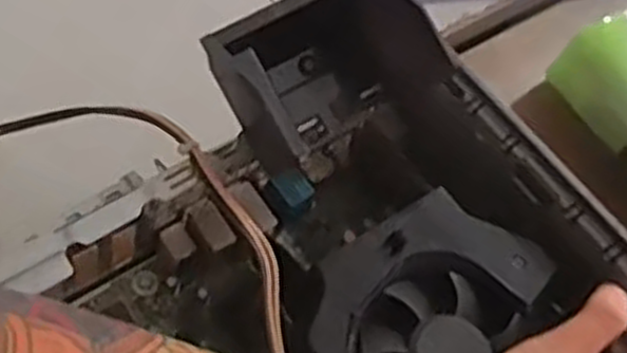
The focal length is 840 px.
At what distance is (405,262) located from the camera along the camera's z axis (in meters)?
0.398

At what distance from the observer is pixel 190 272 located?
0.436 metres

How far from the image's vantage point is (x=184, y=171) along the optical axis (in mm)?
366

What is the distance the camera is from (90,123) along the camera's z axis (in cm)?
45.4

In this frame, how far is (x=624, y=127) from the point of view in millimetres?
502

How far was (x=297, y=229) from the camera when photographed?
0.462m

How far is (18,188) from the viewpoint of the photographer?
446mm

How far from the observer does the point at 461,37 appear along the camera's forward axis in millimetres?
561

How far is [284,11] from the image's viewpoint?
0.375m

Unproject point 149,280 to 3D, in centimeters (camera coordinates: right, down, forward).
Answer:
(-8.5, 5.4, 43.5)
